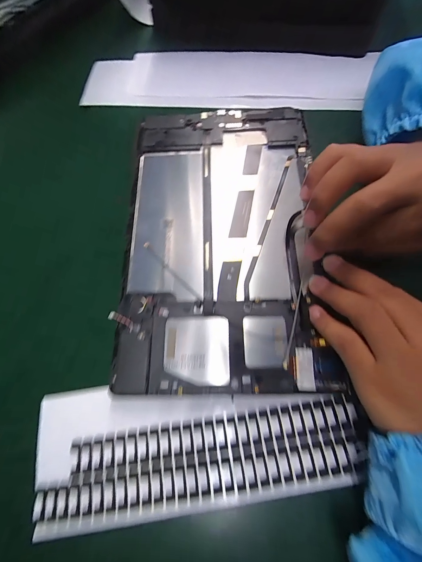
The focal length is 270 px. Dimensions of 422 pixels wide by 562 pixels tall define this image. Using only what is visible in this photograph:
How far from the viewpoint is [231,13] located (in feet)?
0.964

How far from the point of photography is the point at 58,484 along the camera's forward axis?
165 mm

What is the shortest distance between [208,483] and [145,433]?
0.156ft

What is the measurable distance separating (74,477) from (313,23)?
45.8cm

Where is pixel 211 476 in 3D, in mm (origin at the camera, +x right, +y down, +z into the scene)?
(1, 117, 163)

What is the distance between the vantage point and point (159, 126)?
24.7cm

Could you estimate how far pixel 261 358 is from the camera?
0.174 meters

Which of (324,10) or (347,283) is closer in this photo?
(347,283)

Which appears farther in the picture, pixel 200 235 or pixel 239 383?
pixel 200 235

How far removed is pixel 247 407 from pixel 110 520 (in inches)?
3.95

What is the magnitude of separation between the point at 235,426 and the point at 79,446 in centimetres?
9.9

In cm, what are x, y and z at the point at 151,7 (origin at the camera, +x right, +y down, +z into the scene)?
(-6.7, -30.9, 30.9)

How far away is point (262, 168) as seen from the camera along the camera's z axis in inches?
9.06

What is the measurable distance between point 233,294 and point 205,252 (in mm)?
37

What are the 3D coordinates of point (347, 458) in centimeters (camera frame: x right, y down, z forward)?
(8.2, 10.6, 16.4)

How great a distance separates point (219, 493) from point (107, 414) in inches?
3.30

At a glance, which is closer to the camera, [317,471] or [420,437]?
[420,437]

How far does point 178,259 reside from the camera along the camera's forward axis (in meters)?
0.201

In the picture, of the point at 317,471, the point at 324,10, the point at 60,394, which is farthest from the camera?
the point at 324,10

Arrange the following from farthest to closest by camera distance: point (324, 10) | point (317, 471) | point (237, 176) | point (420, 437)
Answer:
point (324, 10)
point (237, 176)
point (317, 471)
point (420, 437)

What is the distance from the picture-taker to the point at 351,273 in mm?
172

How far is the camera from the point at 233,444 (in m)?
0.169

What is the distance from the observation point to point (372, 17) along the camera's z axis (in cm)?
28.5
